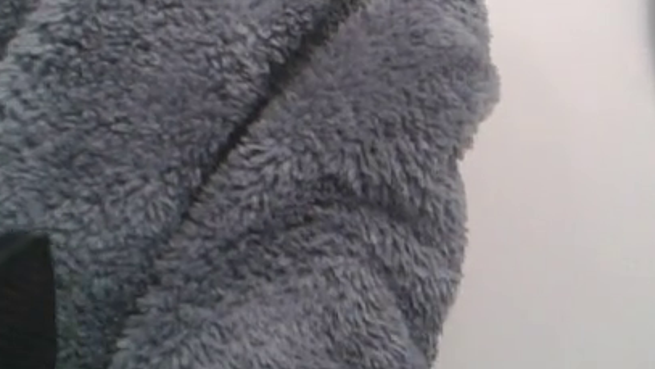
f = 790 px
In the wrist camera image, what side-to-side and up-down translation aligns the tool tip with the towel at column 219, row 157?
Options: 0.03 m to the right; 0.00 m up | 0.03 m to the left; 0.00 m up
0.03 m to the left; 0.00 m up
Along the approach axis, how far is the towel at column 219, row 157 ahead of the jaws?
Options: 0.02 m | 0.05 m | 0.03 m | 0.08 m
0.05 m
